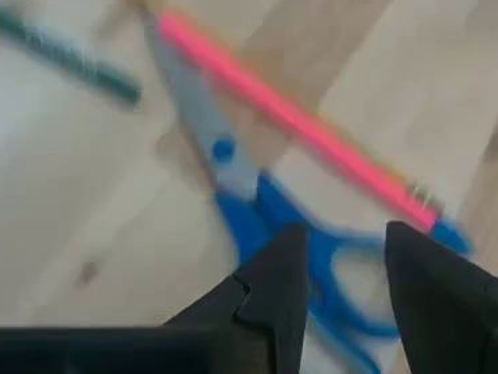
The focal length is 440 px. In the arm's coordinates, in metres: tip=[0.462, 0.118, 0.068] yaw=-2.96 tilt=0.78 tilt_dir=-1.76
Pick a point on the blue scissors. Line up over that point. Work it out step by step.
Blue scissors: at (259, 209)
Where the gripper would land: (267, 271)
Gap right in the image ≈ -0.007 m
Gap up in the image ≈ 0.025 m
Image right, in the arm's axes = (cos(yaw), sin(yaw)) = (cos(-2.96), sin(-2.96)) = (-0.984, -0.181)
Image up, in the arm's axes = (-sin(yaw), cos(yaw)) = (0.181, -0.984)
Move = gap right × image right + gap up × image up = -0.007 × (-0.984, -0.181) + 0.025 × (0.181, -0.984) = (0.011, -0.023) m
Target = tip + move = (0.462, 0.118) + (0.011, -0.023) = (0.473, 0.095) m
Distance to move = √(0.011² + (-0.023)²) = 0.025 m
Lined up before the move (within 0.02 m)? 0.025 ≥ 0.02, so no
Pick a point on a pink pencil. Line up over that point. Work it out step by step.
Pink pencil: at (373, 178)
Where the gripper would land: (267, 271)
Gap right in the image ≈ 0.049 m
Gap up in the image ≈ 0.045 m
Image right, in the arm's axes = (cos(yaw), sin(yaw)) = (cos(-2.96), sin(-2.96)) = (-0.984, -0.181)
Image up, in the arm's axes = (-sin(yaw), cos(yaw)) = (0.181, -0.984)
Move = gap right × image right + gap up × image up = 0.049 × (-0.984, -0.181) + 0.045 × (0.181, -0.984) = (-0.040, -0.053) m
Target = tip + move = (0.462, 0.118) + (-0.040, -0.053) = (0.422, 0.065) m
Distance to move = √((-0.040)² + (-0.053)²) = 0.066 m
Lined up before the move (within 0.02 m)? 0.066 ≥ 0.02, so no
